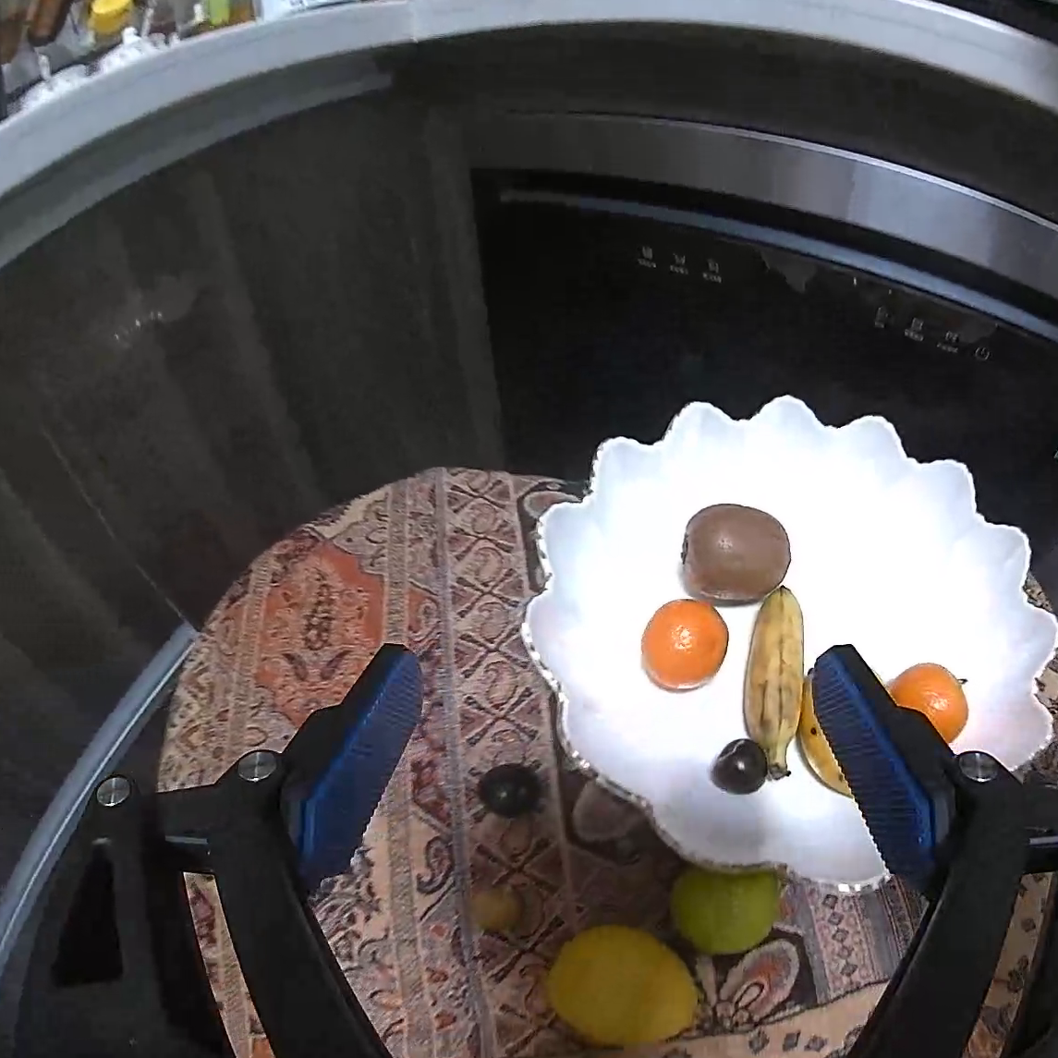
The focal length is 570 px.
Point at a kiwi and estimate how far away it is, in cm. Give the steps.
Location: (734, 552)
Opposite edges: (734, 606), (738, 505)
Size in pixels = √((738 - 734)² + (606 - 505)²) = 101 px
Actual size ≈ 5.6 cm
Depth = focal length · actual size / size in pixels = 570 · 5.6 / 101 = 31.6 cm
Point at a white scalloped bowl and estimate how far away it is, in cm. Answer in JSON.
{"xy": [948, 507], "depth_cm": 31.5}
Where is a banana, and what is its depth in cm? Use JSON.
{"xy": [773, 677], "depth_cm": 26.4}
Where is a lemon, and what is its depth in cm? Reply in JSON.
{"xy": [622, 984], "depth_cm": 15.7}
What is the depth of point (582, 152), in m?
0.385
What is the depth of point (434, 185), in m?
0.458
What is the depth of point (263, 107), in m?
0.269
